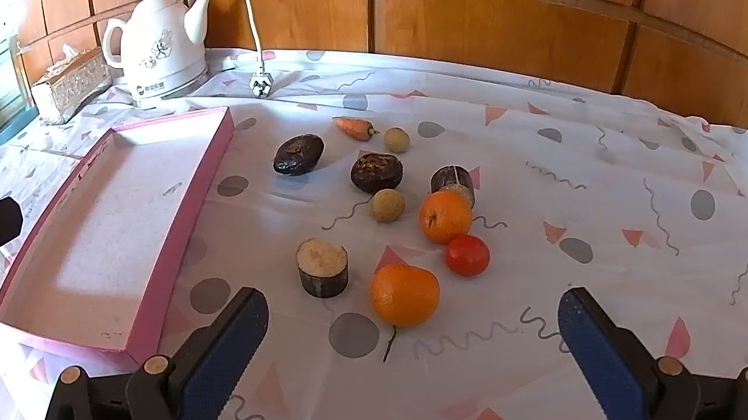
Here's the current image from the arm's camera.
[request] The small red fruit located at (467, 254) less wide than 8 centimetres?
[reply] Yes
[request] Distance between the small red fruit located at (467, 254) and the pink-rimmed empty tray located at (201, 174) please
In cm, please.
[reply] 23.2 centimetres
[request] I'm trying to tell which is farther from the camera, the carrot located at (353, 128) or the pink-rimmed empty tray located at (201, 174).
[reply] The carrot
